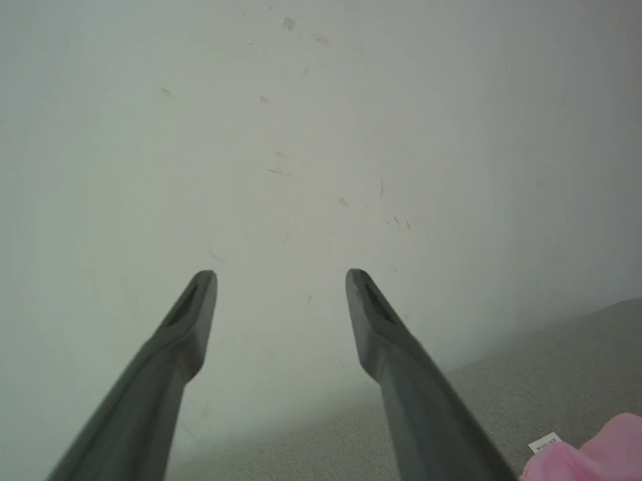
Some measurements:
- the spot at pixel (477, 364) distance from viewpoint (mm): 455
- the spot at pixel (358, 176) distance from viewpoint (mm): 469
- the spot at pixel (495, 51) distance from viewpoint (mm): 489
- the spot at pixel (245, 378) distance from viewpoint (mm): 501
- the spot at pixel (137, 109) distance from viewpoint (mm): 375
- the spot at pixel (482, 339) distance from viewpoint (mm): 609
